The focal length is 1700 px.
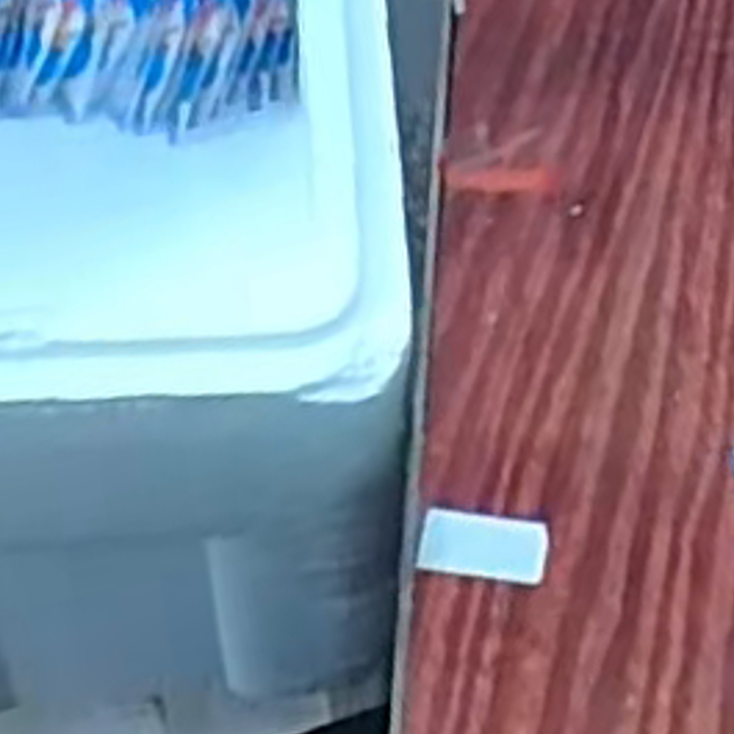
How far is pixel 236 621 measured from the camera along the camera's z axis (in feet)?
1.891

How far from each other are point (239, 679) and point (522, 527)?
205 millimetres

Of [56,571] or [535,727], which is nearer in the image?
[535,727]

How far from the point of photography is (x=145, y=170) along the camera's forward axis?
0.767 meters

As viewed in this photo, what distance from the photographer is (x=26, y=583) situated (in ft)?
1.777

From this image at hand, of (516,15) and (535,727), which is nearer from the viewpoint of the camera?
(535,727)

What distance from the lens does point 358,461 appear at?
485 mm

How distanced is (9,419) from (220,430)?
55 millimetres

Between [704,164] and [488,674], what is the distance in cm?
17.6

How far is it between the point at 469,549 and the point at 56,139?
39.3cm

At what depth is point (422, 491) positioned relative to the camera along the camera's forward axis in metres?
0.454

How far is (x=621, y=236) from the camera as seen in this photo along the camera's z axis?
498 millimetres

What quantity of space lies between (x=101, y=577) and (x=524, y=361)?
0.518 ft

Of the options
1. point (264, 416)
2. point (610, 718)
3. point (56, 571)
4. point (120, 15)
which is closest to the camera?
point (610, 718)

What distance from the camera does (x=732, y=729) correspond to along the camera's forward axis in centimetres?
41.7

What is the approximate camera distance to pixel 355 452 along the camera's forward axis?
48.1 cm

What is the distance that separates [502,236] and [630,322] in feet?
0.155

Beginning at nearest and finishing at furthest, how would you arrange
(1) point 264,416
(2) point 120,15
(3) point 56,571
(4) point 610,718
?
(4) point 610,718 < (1) point 264,416 < (3) point 56,571 < (2) point 120,15

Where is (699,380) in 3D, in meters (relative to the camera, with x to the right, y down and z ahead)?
(0.093, 0.004, 0.471)

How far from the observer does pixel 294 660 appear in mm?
605

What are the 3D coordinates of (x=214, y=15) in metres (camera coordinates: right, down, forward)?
(-0.063, -0.145, 0.702)

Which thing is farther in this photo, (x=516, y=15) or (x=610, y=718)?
(x=516, y=15)

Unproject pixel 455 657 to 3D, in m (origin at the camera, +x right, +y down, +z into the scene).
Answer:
(0.022, 0.072, 0.429)
